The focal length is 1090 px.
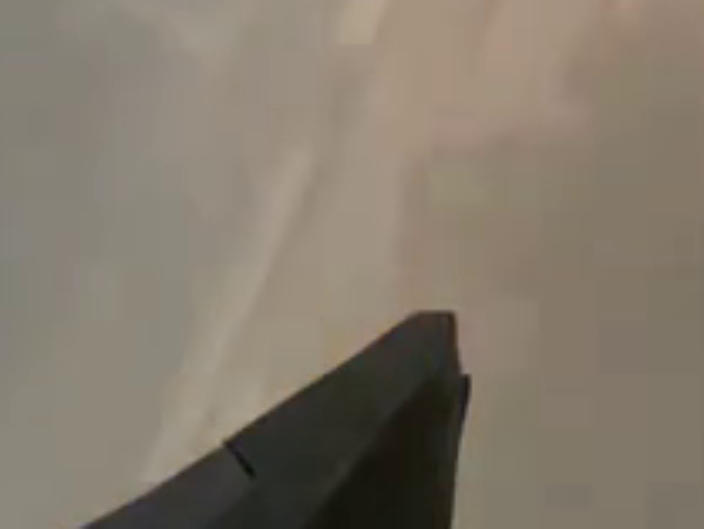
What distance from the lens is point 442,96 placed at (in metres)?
0.204

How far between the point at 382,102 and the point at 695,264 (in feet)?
0.218

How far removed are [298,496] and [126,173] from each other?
0.518 feet

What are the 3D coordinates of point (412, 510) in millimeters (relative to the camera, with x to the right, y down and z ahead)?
(5, 20, 91)

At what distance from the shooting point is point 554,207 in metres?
0.202

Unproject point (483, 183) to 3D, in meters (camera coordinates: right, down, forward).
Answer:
(0.025, -0.015, 0.205)

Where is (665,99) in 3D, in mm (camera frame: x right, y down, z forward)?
(58, -30, 194)

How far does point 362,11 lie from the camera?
20.5cm

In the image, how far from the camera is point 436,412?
96 millimetres

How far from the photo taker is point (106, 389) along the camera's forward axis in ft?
0.754

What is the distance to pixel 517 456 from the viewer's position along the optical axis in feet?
0.692

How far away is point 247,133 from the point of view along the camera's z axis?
0.215m

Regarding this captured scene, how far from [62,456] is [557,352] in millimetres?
102

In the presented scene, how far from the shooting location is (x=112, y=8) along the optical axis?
0.217m

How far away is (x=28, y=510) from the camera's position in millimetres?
238

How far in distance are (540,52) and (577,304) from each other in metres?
0.048

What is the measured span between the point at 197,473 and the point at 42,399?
16.5cm
